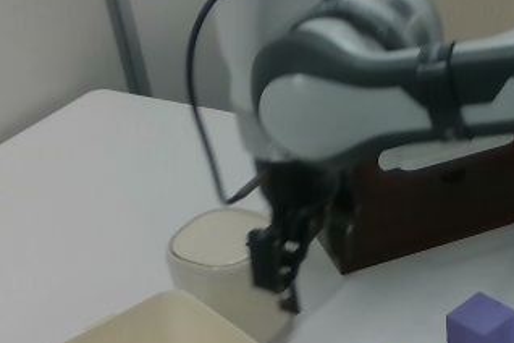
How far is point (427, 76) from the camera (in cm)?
62.5
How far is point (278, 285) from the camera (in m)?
0.871
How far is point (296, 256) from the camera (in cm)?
88.2
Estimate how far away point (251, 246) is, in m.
0.857
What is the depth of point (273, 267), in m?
0.858
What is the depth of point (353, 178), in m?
0.940
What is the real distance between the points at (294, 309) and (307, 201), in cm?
11.9
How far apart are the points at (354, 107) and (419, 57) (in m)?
0.054
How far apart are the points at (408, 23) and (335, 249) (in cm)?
32.4
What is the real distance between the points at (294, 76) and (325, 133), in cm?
4.3
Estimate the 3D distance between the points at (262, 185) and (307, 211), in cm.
5.3
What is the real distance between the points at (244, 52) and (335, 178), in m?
0.153
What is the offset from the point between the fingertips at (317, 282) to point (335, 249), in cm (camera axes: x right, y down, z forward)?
1.6, -3.0, 2.7
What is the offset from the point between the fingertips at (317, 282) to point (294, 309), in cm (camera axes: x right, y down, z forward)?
-1.9, 2.3, -4.0
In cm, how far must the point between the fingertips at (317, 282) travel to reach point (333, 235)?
5.0
